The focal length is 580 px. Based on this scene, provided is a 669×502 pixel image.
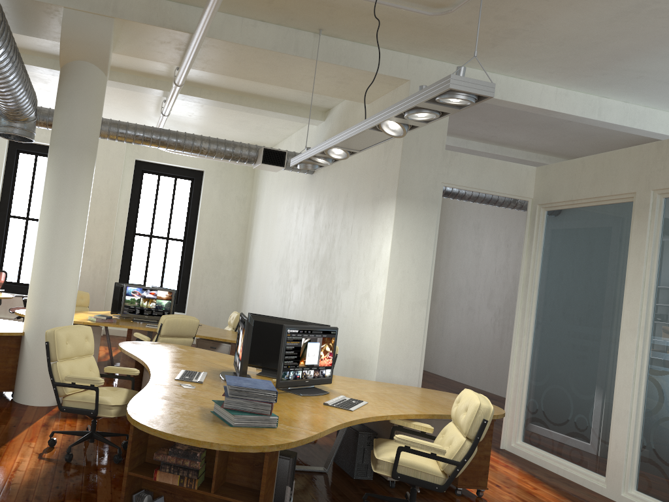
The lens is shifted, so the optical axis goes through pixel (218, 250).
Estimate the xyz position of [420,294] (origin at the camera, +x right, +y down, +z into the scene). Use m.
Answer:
(2.33, 0.50, 6.69)

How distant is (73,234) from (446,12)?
4362 millimetres

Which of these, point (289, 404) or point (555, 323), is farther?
point (555, 323)

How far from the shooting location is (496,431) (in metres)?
7.86

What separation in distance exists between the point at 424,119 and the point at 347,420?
2162 mm

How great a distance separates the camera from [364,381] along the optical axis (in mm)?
5870

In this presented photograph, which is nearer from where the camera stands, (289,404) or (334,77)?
(289,404)

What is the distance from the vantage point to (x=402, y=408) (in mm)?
4697

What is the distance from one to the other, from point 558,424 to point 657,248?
2132 mm

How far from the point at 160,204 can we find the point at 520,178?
595 inches

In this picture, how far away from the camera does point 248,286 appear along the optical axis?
12601 mm

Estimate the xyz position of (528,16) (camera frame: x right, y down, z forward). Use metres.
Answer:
(2.95, -2.23, 5.51)

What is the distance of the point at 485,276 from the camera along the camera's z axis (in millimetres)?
12145

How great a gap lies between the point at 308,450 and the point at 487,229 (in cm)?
845

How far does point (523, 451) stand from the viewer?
661 centimetres

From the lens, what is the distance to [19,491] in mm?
3901

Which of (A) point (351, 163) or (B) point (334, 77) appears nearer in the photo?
(B) point (334, 77)

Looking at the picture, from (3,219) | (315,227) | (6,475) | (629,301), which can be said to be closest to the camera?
(6,475)

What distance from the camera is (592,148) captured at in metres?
9.41

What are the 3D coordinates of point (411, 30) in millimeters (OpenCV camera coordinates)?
(2033, -2329, 6118)

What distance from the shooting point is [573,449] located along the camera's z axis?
19.8ft

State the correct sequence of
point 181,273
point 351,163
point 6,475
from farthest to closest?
point 181,273 → point 351,163 → point 6,475

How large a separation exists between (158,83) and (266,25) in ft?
9.29
